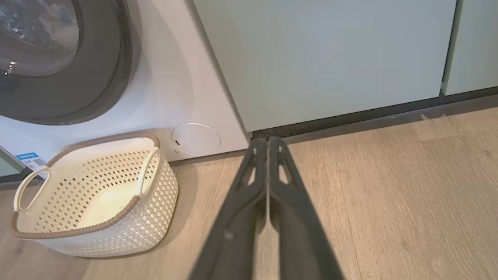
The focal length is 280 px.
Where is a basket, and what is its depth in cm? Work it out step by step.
Position in the image: (96, 214)
Endpoints: (90, 141), (99, 256)
Size in the image = √((99 − 90)² + (256 − 141)²) = 115 px
True size ≈ 25.2 cm
Distance from the camera = focal length × true size ÷ size in the image = 280 × 25.2 ÷ 115 = 61.4 cm
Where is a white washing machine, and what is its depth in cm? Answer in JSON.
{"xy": [52, 38], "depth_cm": 50.0}
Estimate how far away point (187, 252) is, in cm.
54.4
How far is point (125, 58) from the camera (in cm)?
45.7
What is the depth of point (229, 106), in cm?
58.6
